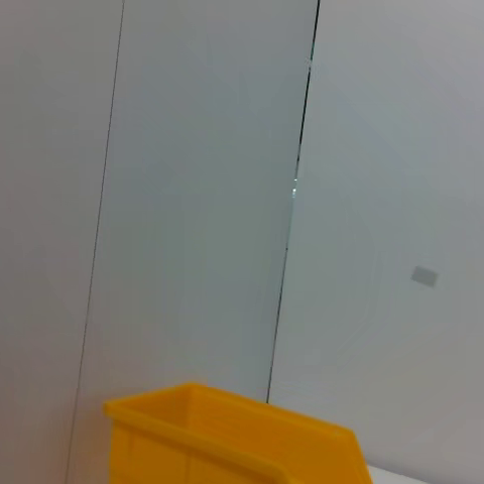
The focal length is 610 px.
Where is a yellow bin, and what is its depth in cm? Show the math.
Location: (189, 434)
Edges: (112, 434), (353, 434)
Span in the image = 353 - 112 = 241 px
Physical span ≈ 21.7 cm
Distance from the camera = focal length * physical span / span in the image = 610 * 21.7 / 241 = 54.9 cm
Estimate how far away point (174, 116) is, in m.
0.66
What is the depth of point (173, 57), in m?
0.65
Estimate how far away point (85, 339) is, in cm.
58.6
